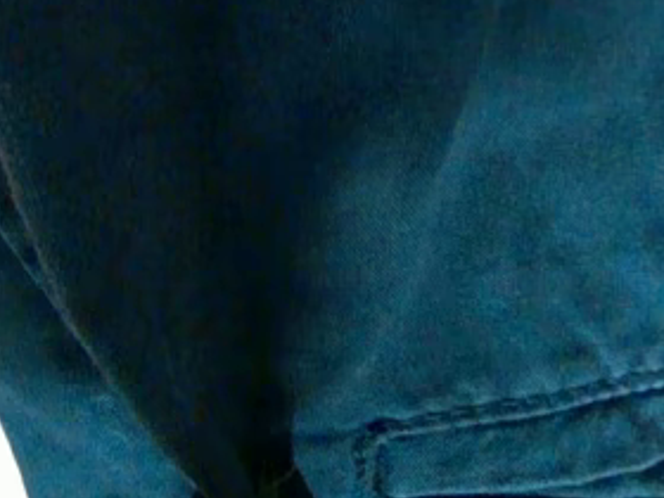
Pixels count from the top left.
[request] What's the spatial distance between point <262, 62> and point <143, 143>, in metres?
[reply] 0.020 m.
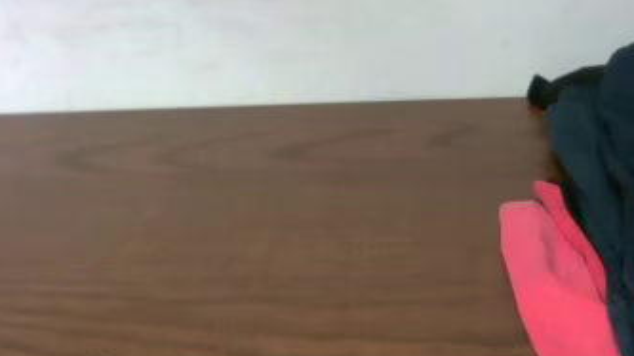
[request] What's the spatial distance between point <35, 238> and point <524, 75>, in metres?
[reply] 0.434 m.
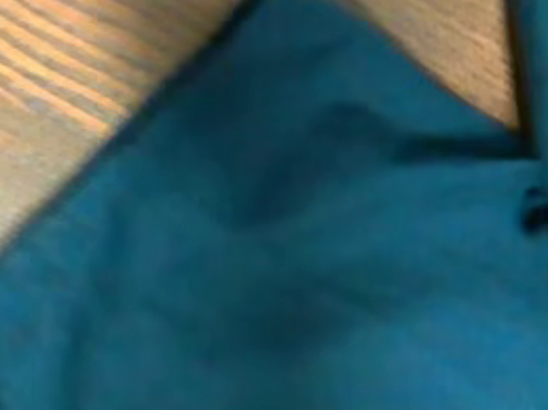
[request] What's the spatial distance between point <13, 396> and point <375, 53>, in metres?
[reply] 0.240 m.
